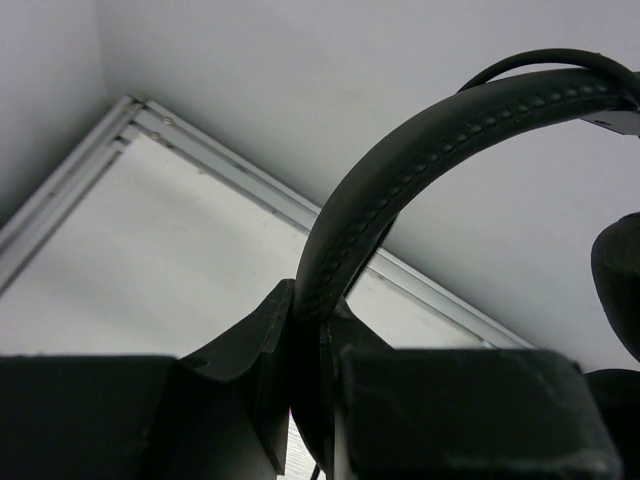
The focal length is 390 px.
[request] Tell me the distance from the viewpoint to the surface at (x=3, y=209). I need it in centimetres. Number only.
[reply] 46.7
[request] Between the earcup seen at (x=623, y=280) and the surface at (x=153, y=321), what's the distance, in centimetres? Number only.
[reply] 44.5
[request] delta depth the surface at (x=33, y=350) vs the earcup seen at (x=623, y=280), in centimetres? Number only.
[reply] 25.9
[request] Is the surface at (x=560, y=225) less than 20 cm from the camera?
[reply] No
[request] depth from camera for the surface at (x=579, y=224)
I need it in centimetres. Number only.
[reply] 44.0
